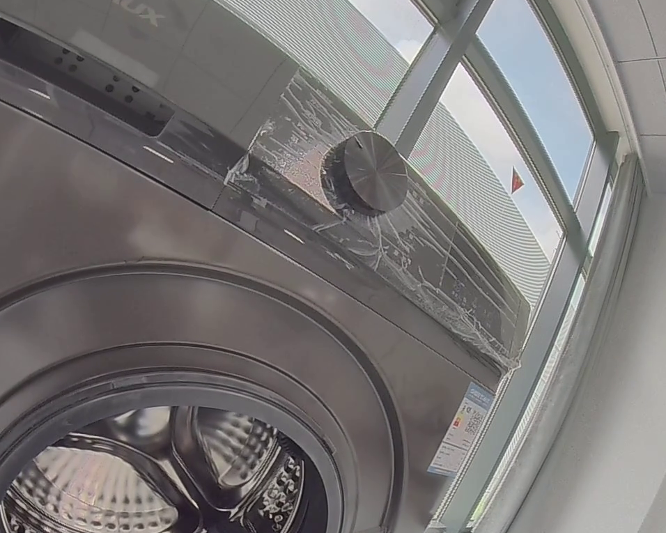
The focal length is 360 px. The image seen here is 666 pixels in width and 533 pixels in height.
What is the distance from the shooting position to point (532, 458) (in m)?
1.69

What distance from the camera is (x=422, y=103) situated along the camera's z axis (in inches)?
46.80

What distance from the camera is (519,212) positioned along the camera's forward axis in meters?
1.75

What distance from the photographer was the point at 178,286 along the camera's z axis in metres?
0.22

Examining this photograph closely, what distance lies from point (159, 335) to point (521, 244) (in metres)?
1.93

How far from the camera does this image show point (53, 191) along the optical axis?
6.87 inches

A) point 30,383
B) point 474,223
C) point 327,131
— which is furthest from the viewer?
point 474,223

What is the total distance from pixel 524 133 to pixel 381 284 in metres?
1.77

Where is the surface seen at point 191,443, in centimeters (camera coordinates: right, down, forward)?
(-22.4, 26.4, 49.4)

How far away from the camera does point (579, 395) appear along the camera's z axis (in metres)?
1.92

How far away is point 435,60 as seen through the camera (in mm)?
1256

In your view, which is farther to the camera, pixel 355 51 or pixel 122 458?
pixel 355 51

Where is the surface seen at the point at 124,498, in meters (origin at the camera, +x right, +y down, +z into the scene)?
(-0.336, 0.340, 0.438)

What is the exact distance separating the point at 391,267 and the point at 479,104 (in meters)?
1.52

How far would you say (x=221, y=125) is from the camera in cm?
21.1

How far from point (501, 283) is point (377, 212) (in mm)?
203

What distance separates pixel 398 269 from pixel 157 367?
0.627 ft

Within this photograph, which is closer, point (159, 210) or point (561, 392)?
point (159, 210)

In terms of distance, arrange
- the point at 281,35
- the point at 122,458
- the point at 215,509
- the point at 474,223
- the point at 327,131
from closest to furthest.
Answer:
the point at 327,131 → the point at 122,458 → the point at 215,509 → the point at 281,35 → the point at 474,223

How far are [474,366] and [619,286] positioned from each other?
8.102 feet

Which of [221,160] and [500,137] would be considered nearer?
[221,160]

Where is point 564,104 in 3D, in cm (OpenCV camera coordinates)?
(134.0, -104.3, 192.9)

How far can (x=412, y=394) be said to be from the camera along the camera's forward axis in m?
0.32
